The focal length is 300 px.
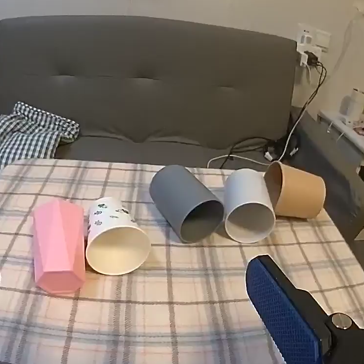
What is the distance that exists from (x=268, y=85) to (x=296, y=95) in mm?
222

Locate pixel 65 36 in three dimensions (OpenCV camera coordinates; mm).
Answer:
(-400, -526, 935)

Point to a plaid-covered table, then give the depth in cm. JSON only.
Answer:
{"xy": [157, 306], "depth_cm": 31.0}

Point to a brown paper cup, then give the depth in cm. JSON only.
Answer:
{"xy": [297, 196], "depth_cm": 44.3}

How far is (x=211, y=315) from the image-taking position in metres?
0.31

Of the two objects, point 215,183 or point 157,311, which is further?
point 215,183

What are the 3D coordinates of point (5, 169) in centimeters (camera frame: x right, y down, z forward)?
(-31.2, -2.1, 47.4)

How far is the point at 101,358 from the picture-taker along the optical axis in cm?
24.4

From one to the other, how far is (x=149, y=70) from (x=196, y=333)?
0.92m

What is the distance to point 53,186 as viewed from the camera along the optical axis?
1.510 feet

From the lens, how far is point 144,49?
985 mm

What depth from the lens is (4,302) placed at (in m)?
0.27

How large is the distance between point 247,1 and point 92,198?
3.307 ft

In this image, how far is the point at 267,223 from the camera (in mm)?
419

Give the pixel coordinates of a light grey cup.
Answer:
(249, 206)

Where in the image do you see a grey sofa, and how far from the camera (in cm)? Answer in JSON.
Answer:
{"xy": [143, 90], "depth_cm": 103.8}

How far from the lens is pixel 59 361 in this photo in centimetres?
23.1

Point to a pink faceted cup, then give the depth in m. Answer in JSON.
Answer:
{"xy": [58, 246], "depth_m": 0.288}

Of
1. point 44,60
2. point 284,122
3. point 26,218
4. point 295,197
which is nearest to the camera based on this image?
point 26,218

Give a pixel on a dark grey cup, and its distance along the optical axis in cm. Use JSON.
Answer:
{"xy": [185, 203], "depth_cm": 37.9}

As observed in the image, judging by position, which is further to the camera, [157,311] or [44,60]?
[44,60]

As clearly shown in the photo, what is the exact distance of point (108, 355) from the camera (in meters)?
0.25

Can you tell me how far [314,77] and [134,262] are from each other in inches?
47.14
